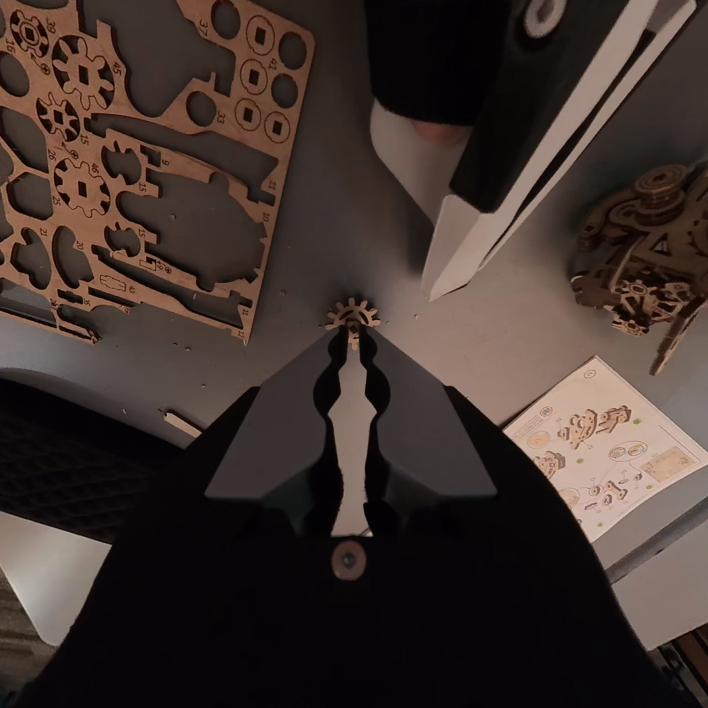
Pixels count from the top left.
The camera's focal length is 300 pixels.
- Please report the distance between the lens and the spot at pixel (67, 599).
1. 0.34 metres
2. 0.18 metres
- 1. 0.34 metres
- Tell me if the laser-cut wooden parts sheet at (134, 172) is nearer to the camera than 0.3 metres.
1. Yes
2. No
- 1. Yes
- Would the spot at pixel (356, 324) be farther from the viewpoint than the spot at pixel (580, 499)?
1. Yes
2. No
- 2. No
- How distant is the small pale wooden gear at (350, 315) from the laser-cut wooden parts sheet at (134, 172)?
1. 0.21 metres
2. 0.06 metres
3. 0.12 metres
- 3. 0.12 metres
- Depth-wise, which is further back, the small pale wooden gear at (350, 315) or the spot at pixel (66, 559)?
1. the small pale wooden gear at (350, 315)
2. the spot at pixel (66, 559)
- 2. the spot at pixel (66, 559)
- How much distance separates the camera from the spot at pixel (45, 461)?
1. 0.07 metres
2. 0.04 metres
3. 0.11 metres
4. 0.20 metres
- 4. 0.20 metres
